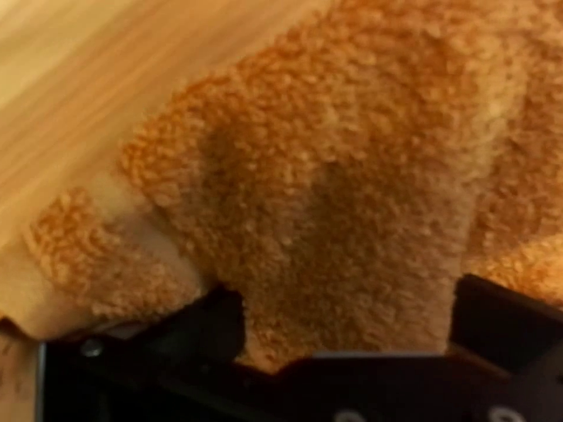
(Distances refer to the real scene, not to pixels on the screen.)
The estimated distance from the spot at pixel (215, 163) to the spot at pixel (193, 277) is 0.033 m.
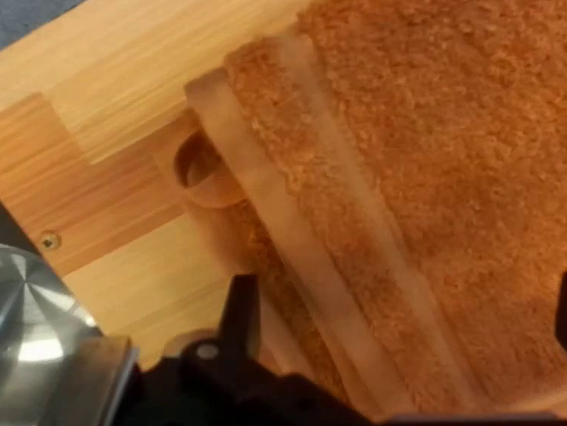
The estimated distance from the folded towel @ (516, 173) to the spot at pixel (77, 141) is 0.153 m.
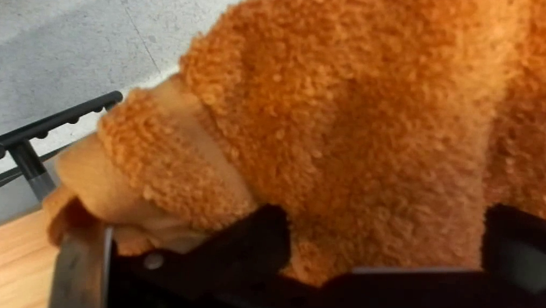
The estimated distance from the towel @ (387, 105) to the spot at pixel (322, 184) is 0.031 m.
